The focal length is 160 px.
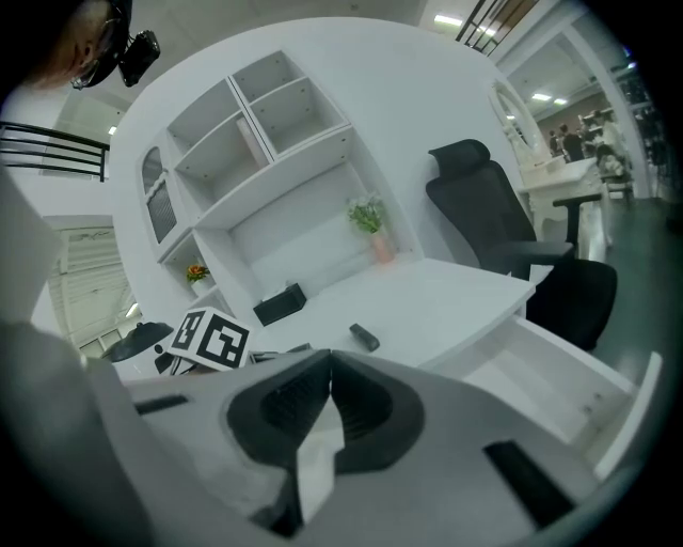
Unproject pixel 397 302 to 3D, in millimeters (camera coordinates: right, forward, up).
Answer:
(140, 336, -66)

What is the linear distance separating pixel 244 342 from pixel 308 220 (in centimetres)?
63.9

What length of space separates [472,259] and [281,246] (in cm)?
100.8

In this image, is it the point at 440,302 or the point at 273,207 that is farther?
the point at 273,207

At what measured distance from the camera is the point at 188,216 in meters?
0.492

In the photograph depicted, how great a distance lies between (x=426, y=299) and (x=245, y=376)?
1.048ft

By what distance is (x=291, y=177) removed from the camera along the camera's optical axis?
0.596 metres

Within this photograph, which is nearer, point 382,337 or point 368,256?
point 382,337

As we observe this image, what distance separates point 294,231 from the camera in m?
0.734

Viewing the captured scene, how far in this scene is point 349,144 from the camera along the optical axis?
20.91 inches

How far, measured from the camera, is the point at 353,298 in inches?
19.11

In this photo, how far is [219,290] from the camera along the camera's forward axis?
1.779ft

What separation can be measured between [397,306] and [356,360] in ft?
0.873

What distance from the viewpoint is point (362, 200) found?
0.573m

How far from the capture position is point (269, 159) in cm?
45.5

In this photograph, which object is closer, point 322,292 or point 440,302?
point 440,302

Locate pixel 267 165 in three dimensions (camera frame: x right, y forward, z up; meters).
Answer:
(-0.225, 0.464, 0.366)
